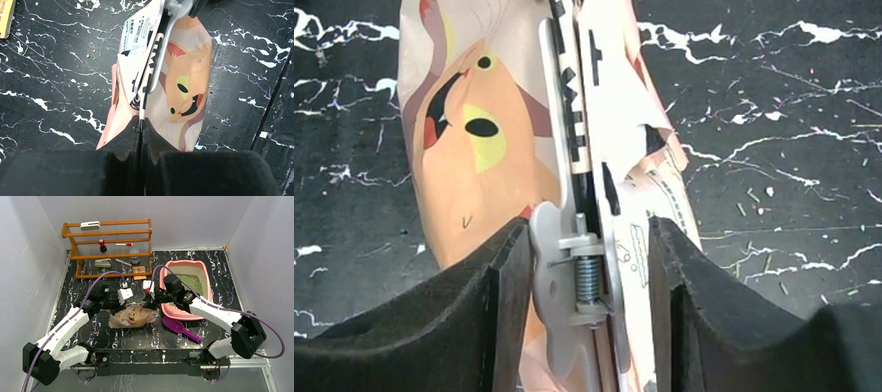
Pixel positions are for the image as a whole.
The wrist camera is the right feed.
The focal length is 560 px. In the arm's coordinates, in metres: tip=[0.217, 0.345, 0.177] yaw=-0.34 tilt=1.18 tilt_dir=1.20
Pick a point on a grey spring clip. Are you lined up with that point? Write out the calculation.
Grey spring clip: at (567, 260)
Going straight down, the gripper lands at: (588, 231)
Offset right in the image ≈ -0.006 m
Offset up in the image ≈ -0.007 m
Image right, in the arm's axes = (cos(yaw), sin(yaw)) = (cos(-0.34), sin(-0.34)) = (0.943, -0.333)
Image up, in the arm's axes = (-sin(yaw), cos(yaw)) = (0.333, 0.943)
Move = offset right × image right + offset up × image up = -0.006 × (0.943, -0.333) + (-0.007) × (0.333, 0.943) = (-0.008, -0.005) m
New position = tip + move = (0.217, 0.345) + (-0.008, -0.005) = (0.209, 0.340) m
Length of the move = √((-0.008)² + (-0.005)²) = 0.009 m
Lined up (within 0.02 m)? 0.009 < 0.02, so yes
